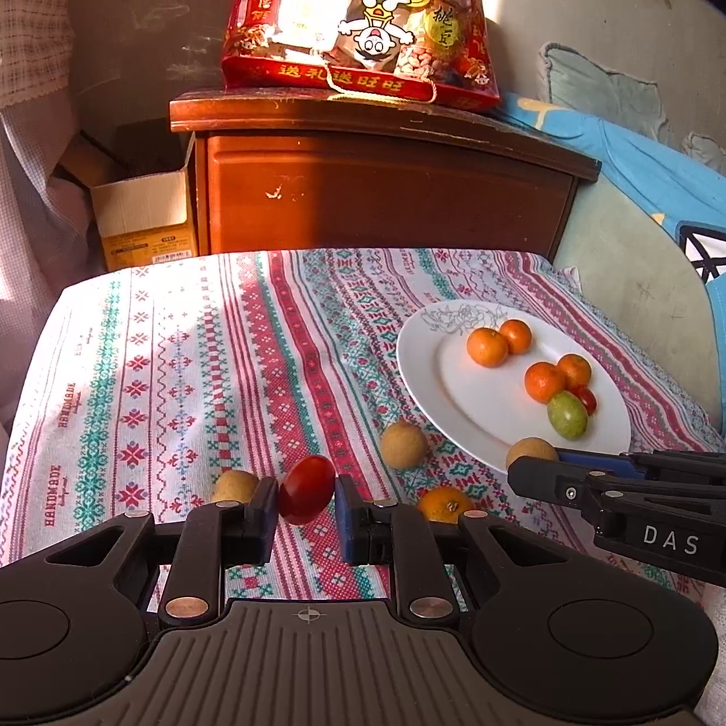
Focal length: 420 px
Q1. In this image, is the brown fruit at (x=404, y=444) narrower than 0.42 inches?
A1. No

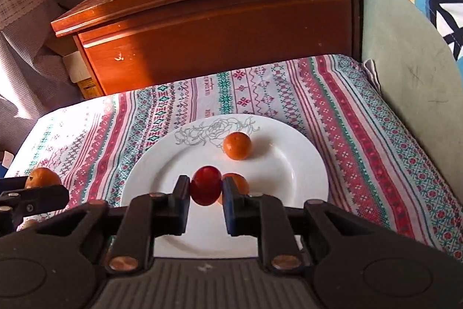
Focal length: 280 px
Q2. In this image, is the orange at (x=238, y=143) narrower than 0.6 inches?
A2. No

